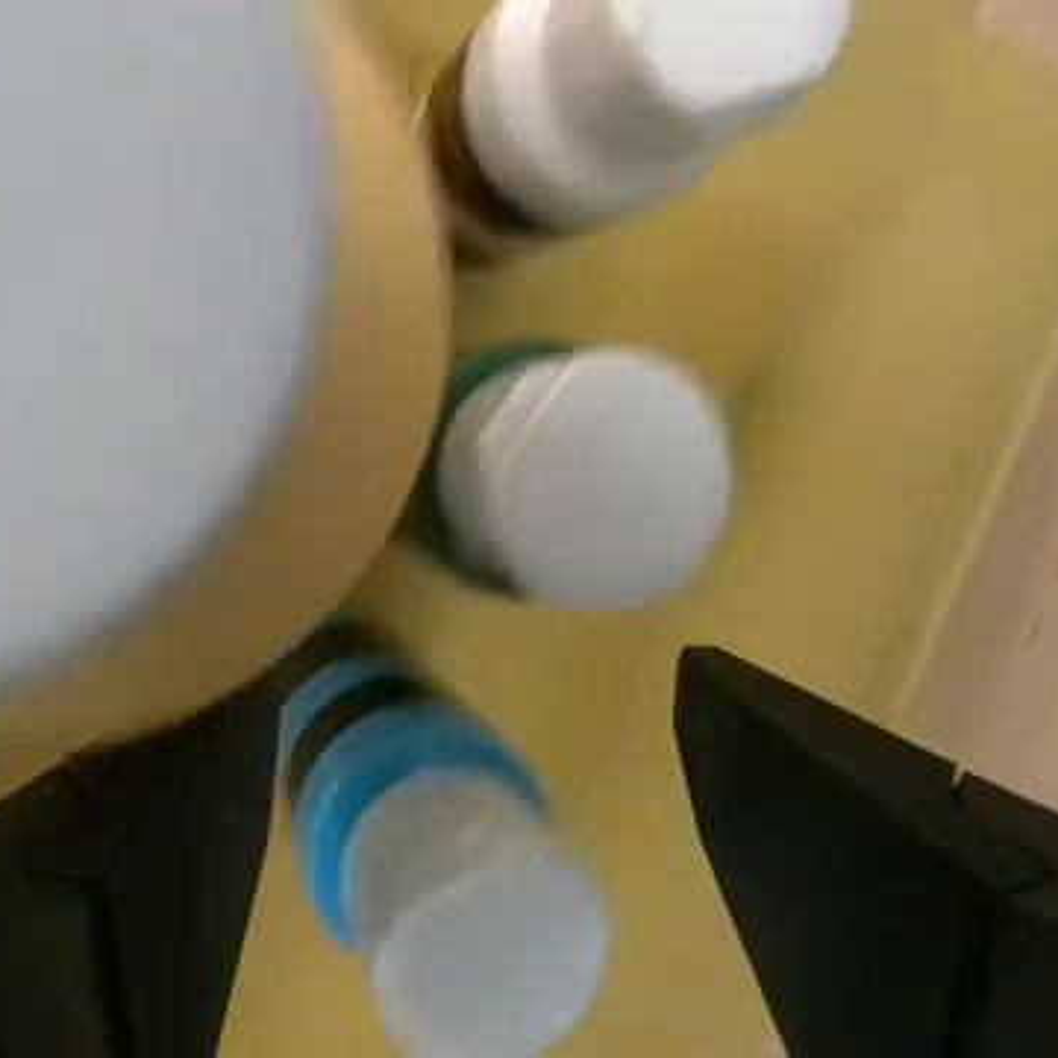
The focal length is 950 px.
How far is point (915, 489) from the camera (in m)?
0.224
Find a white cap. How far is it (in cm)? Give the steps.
Position in the image: (583, 451)
Opposite edges: (439, 479), (730, 479)
Span in the image = 730 - 439 = 291 px
Physical span: about 3.1 cm
Depth = focal length * physical span / span in the image = 950 * 3.1 / 291 = 10.1 cm
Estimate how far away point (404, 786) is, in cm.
10.9
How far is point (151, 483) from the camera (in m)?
0.050
